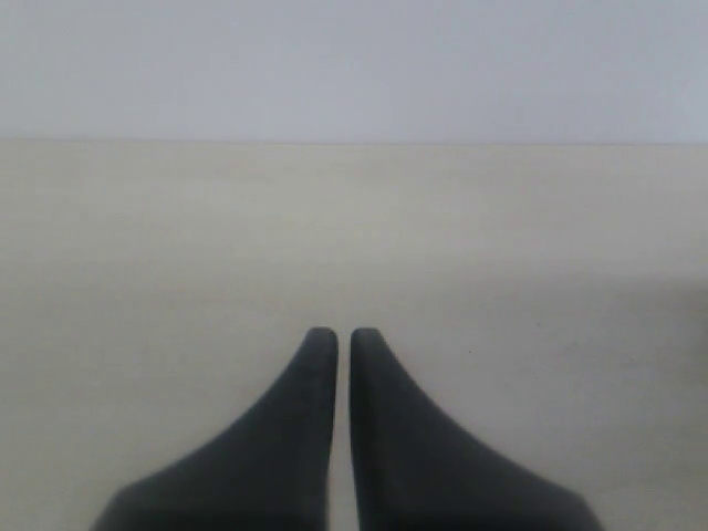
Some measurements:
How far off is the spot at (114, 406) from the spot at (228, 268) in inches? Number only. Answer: 6
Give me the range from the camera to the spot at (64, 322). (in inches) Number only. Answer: 16
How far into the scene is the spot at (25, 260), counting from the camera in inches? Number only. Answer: 18
